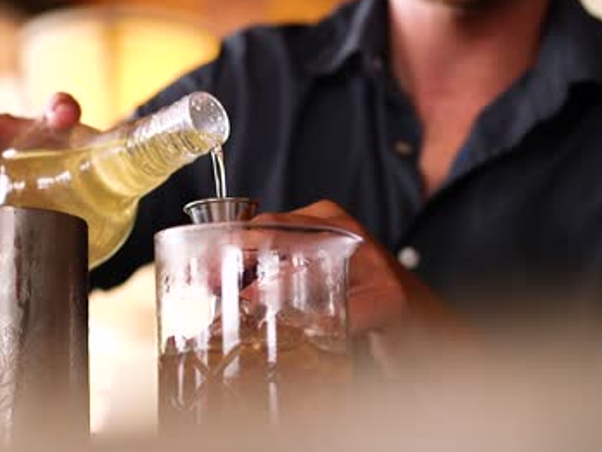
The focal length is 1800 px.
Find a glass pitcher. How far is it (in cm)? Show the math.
Location: (251, 322)
Edge pixels: (194, 425), (305, 226)
Span in pixels = √((305 - 194)² + (425 - 226)²) = 228 px
Actual span ≈ 12.0 cm
Distance = focal length · actual span / span in pixels = 1800 · 12.0 / 228 = 94.7 cm
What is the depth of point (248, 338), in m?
0.946
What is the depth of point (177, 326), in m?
0.966
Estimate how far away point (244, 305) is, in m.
0.948
